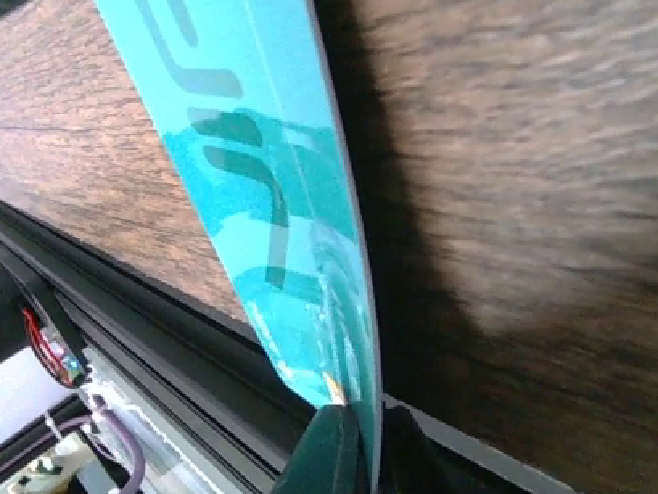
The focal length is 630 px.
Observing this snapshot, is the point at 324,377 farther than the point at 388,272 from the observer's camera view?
Yes

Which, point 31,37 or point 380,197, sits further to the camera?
point 31,37

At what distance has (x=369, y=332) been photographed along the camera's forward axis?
6.8 centimetres

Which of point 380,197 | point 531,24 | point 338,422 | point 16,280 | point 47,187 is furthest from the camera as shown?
point 16,280

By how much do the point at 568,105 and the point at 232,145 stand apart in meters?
0.049

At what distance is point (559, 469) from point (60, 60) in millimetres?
110

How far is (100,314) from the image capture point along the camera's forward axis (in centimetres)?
26.8

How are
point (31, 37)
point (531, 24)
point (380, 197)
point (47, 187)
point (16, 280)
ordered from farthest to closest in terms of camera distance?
point (16, 280) → point (47, 187) → point (31, 37) → point (380, 197) → point (531, 24)

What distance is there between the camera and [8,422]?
2.471ft

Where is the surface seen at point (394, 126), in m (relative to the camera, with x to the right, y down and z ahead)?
(0.006, -0.011, 0.055)

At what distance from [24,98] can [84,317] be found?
175 millimetres

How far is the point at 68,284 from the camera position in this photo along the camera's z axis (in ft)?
0.971

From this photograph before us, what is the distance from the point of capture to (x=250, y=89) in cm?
6.8

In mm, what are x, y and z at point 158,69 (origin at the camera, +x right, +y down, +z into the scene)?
(-23, -24, 84)

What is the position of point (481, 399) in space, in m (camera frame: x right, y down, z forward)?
(0.017, 0.017, 0.071)

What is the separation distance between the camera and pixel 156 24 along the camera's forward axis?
7.7 cm

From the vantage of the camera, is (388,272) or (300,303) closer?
(388,272)

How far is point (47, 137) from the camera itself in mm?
164

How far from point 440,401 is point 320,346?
0.070ft

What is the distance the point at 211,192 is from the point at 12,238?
324mm

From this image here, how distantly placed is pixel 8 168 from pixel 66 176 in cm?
8.8

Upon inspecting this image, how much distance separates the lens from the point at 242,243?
97 mm

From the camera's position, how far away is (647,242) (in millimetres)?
42
